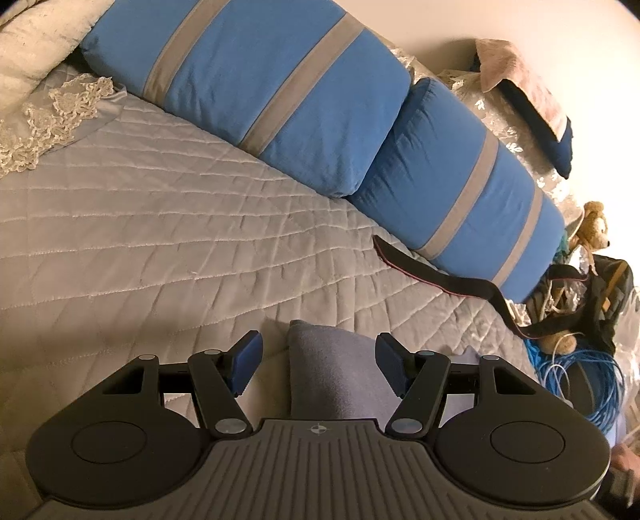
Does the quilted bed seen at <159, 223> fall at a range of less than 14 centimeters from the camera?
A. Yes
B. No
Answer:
B
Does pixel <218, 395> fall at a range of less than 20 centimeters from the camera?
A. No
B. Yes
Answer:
B
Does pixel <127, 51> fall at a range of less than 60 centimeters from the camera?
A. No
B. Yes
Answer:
B
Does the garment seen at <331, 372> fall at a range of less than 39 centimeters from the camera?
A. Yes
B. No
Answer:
A
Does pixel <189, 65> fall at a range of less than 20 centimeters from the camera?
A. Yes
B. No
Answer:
B
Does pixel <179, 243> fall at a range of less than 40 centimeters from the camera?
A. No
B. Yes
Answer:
B
